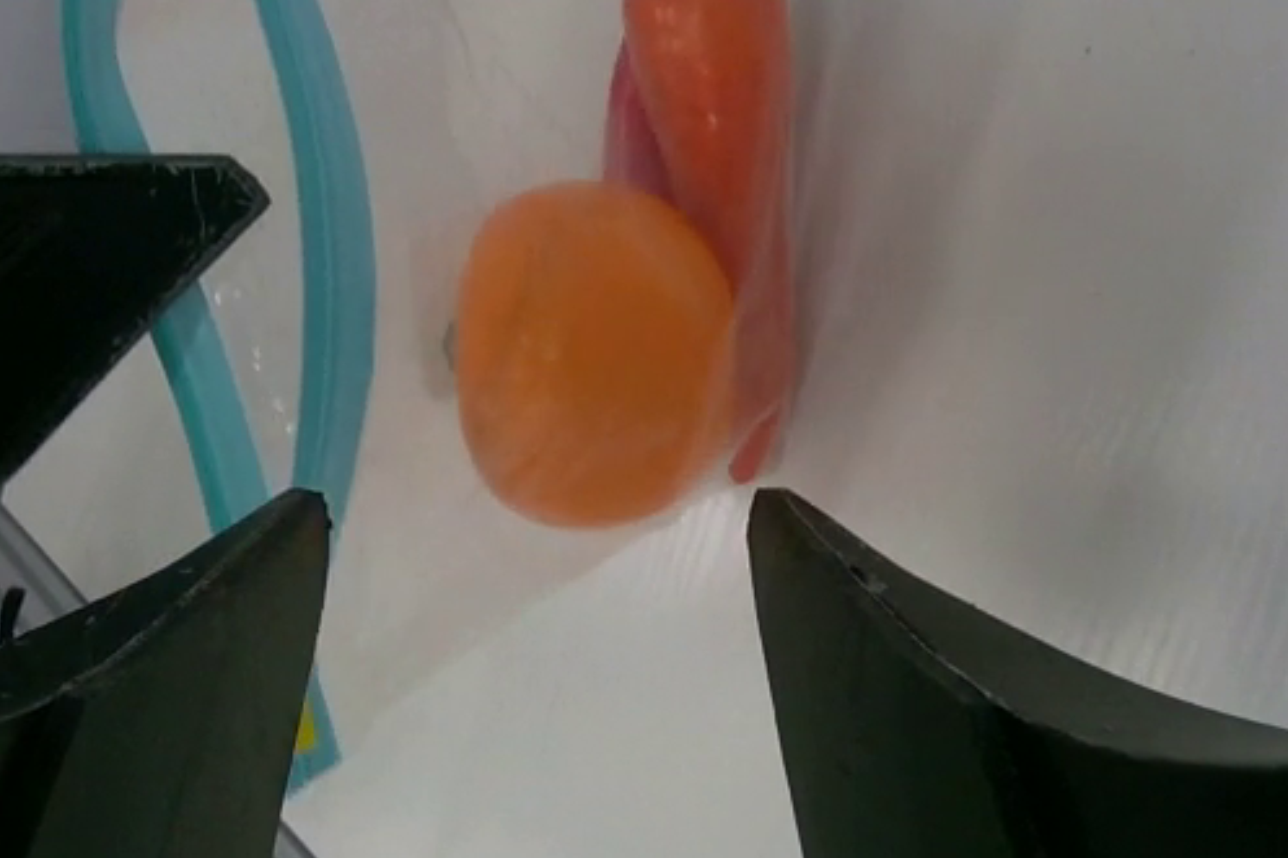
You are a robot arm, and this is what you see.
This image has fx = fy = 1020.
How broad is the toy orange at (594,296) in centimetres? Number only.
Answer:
7
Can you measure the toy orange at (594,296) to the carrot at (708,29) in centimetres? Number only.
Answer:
7
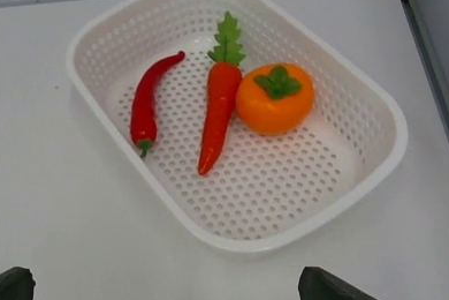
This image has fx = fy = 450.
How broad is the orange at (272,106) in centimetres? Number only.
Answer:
8
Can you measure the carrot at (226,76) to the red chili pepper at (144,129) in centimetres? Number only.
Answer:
11
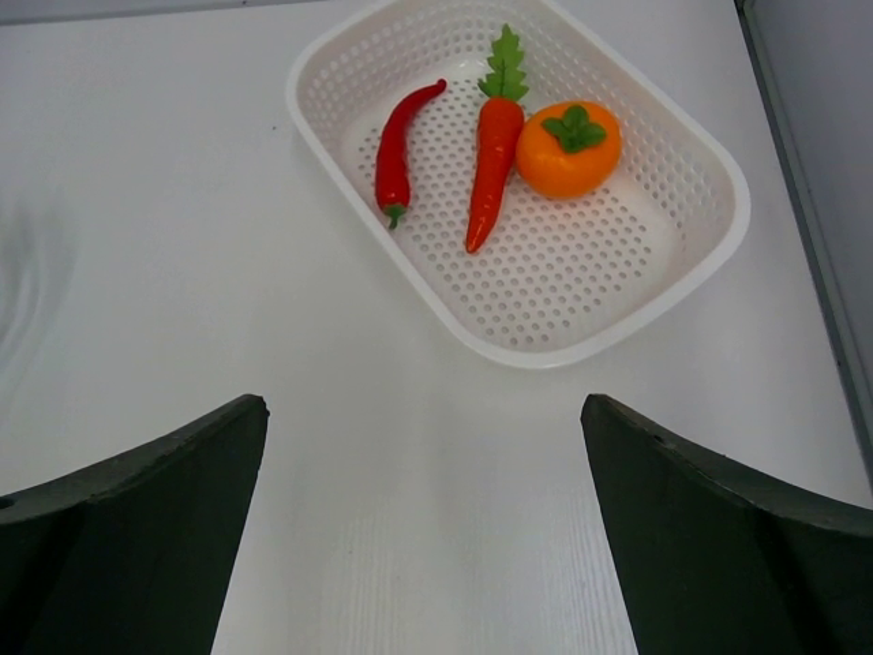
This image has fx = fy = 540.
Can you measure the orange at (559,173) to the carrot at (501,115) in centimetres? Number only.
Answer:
8
